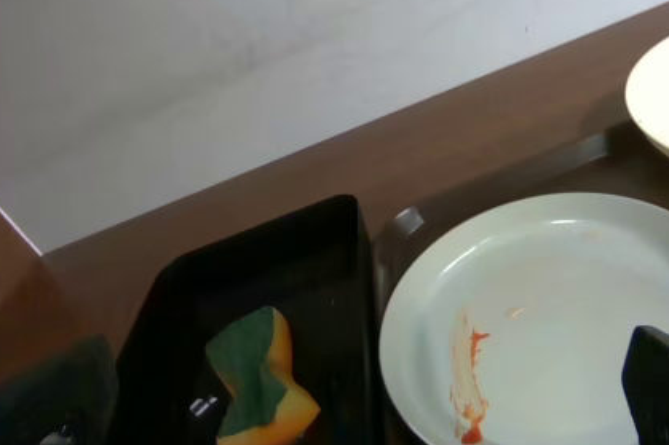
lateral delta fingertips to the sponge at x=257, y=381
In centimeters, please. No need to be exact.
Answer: 7 to the left
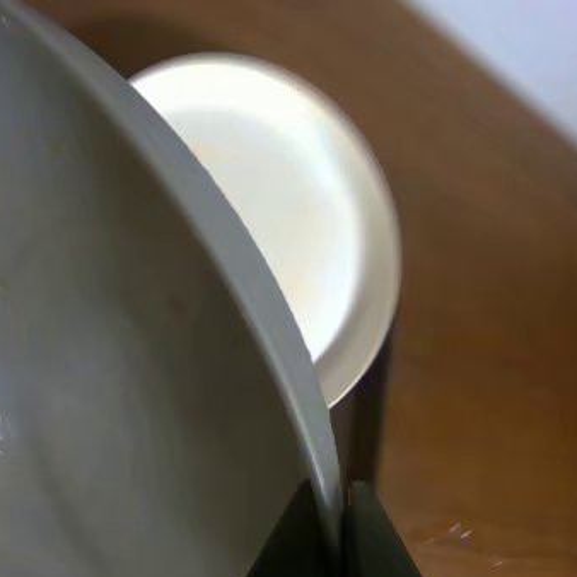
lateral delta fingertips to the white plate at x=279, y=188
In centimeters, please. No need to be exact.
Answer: 3 to the left
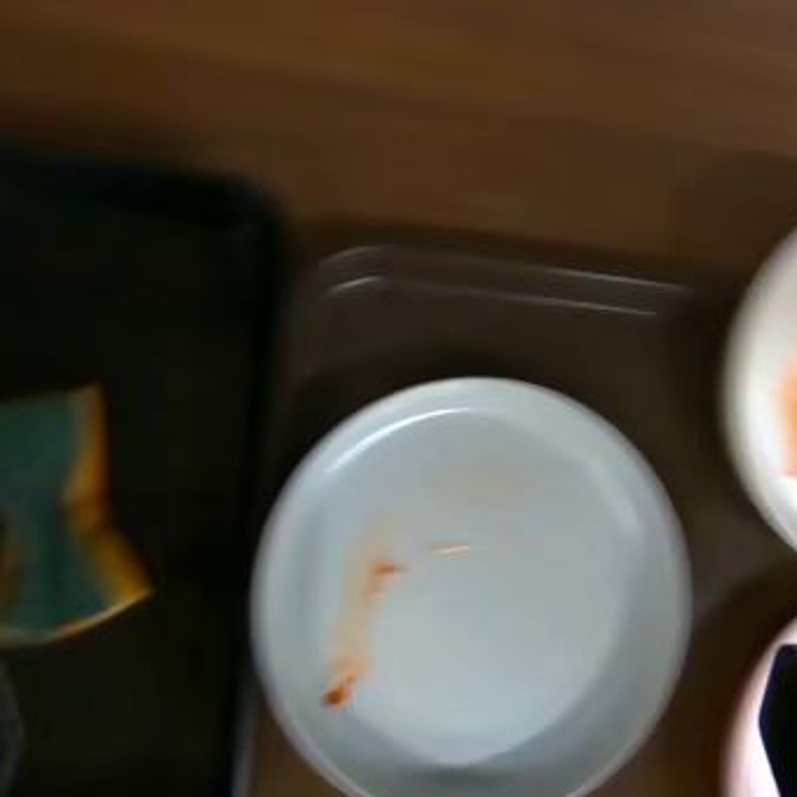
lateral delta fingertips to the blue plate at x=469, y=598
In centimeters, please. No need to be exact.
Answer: 3 to the right
